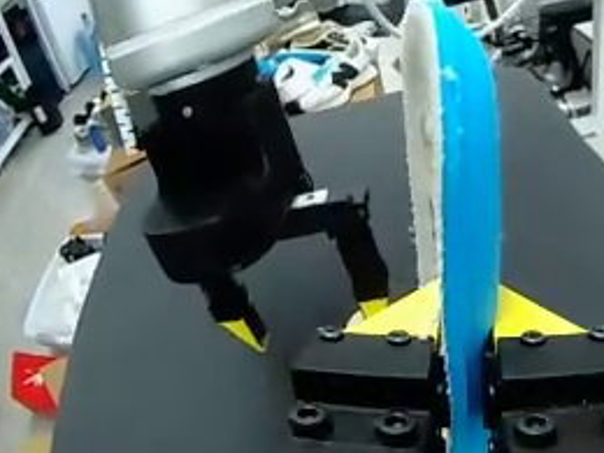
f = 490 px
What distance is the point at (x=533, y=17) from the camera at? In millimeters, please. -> ~1902 mm
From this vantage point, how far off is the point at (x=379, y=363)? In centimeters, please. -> ~8.6 cm
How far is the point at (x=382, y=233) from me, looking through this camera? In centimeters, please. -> ~54.4 cm
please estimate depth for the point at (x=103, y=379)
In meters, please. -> ~0.529 m
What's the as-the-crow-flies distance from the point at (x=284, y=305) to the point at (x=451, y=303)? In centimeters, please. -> ~44.0 cm
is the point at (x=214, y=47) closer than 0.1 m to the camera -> nope
